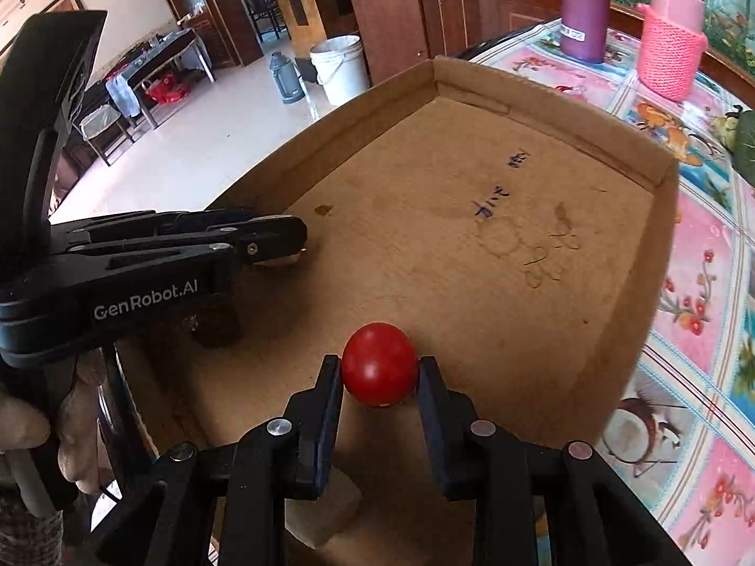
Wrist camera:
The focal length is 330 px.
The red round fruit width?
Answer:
About 1.1 in.
